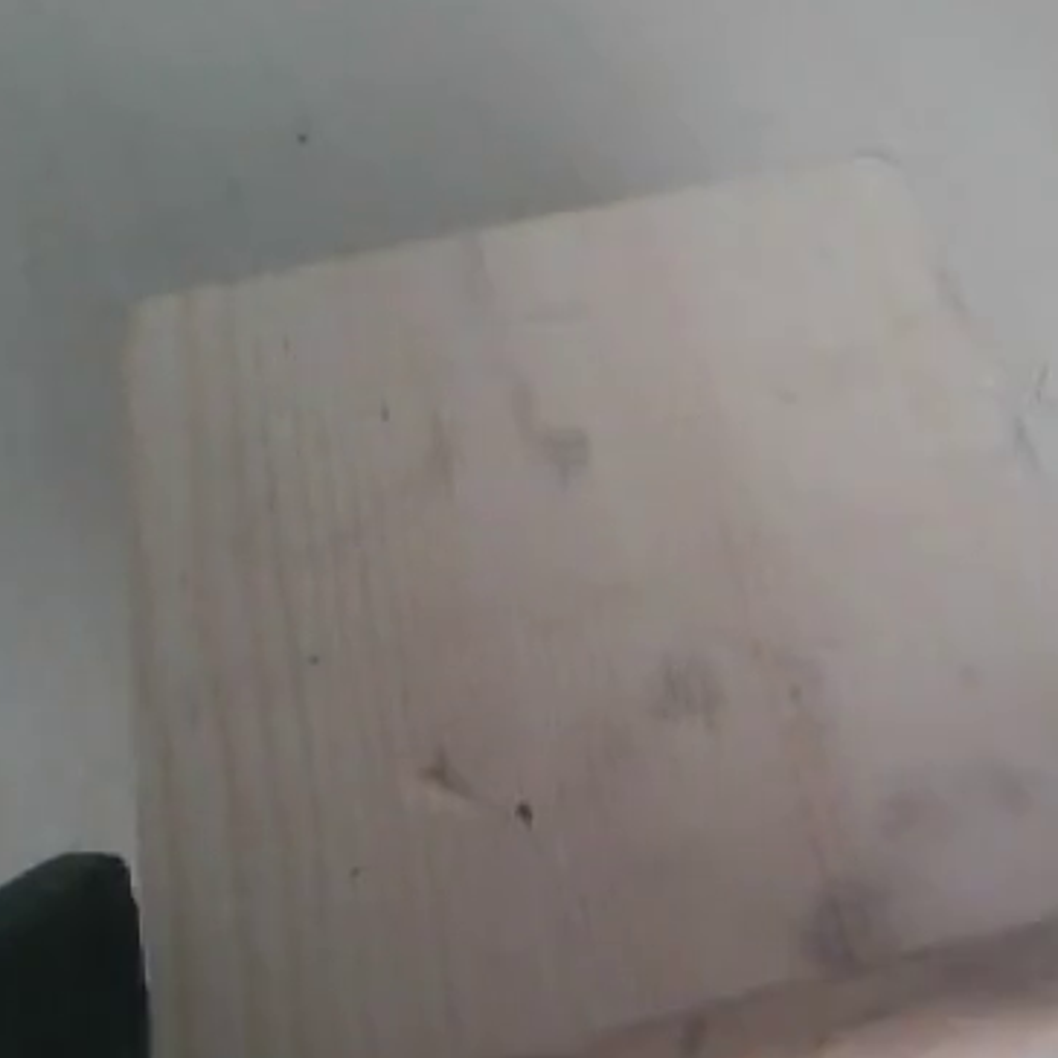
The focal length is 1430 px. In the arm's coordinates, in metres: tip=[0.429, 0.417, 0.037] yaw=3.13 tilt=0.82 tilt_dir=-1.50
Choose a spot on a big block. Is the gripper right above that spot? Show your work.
Big block: at (632, 652)
Spot straight below the gripper: (704, 943)
Offset right in the picture: about -0.005 m
Offset up in the picture: about 0.021 m
Picture right, in the arm's axes = (cos(yaw), sin(yaw)) = (cos(3.13), sin(3.13)) = (-1.000, 0.012)
Picture up, in the arm's axes = (-sin(yaw), cos(yaw)) = (-0.012, -1.000)
Move = offset right * picture right + offset up * picture up = -0.005 * (-1.000, 0.012) + 0.021 * (-0.012, -1.000) = (0.005, -0.021) m
Goal = tip + move = (0.429, 0.417) + (0.005, -0.021) = (0.434, 0.396) m
Distance to move = sqrt(0.005^2 + (-0.021)^2) = 0.022 m
Lined up (within 0.02 m)? 0.022 >= 0.02, so no
